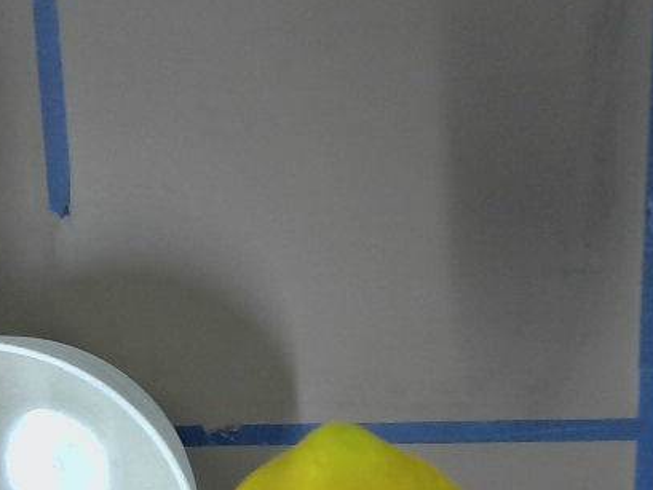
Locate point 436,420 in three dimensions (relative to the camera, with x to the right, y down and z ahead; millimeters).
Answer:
(47, 75, 316)

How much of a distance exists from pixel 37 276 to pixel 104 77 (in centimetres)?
8.7

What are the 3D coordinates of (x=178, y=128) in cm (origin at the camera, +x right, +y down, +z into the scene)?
(-6.0, -4.7, 29.9)

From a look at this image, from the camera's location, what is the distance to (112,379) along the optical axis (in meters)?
0.258

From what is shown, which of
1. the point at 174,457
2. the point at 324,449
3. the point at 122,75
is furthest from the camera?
the point at 122,75

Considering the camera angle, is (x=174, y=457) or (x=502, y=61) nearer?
(x=174, y=457)

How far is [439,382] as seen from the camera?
1.029 feet

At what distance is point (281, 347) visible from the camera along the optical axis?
31.1 centimetres

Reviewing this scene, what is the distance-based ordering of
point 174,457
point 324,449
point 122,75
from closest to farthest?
point 324,449 → point 174,457 → point 122,75

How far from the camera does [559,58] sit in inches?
11.71

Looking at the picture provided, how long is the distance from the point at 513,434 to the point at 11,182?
23.5 centimetres

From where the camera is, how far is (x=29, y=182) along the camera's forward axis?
300 mm

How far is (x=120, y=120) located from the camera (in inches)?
11.72

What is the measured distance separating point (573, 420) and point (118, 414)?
0.191 metres

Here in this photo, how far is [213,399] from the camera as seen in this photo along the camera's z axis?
0.314 meters

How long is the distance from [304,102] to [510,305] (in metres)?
0.118

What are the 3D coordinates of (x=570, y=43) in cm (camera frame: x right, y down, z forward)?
(9.4, -7.7, 29.7)

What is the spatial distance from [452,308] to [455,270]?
16 mm

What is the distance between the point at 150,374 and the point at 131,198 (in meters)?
0.075

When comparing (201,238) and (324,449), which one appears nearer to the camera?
(324,449)

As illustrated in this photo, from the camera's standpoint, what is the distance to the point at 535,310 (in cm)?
31.0

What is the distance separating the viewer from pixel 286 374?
0.313m

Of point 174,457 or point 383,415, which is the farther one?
point 383,415
